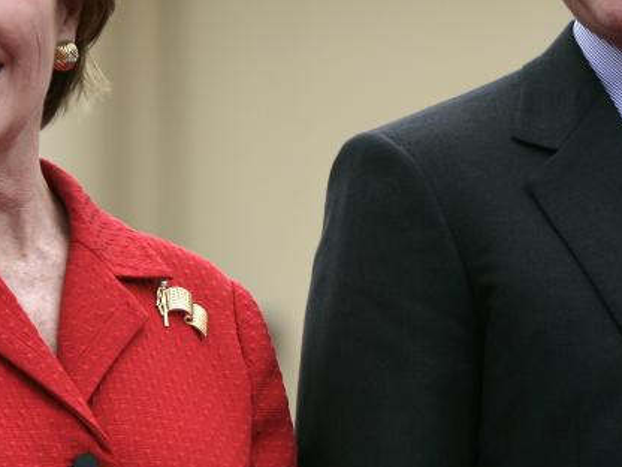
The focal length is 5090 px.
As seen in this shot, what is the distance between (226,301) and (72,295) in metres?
0.38

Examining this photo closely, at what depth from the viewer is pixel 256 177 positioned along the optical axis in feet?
54.8

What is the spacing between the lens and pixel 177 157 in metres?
17.0

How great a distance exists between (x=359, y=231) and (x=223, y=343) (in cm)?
29

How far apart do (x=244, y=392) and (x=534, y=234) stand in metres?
0.46

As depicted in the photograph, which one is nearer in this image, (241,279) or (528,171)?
(528,171)

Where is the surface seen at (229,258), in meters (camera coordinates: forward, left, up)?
(16.76, 0.27, -0.08)

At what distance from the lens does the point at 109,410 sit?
6769 millimetres

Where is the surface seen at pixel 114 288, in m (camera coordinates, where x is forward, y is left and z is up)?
(7.07, 0.27, -0.08)

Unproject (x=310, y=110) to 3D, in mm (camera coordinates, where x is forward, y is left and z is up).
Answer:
(16543, 2, 401)

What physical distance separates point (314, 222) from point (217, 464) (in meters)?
9.65

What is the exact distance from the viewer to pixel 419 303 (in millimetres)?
6971

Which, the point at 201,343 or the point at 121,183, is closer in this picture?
the point at 201,343

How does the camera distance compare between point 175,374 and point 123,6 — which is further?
point 123,6

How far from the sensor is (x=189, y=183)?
16929 millimetres

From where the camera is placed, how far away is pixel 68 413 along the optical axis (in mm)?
6652

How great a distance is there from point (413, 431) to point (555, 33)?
29.4 feet

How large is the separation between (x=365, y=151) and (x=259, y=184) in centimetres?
957

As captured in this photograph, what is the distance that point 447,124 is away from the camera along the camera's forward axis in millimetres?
7282

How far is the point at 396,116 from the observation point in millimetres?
16431

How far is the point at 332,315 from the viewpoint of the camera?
704cm
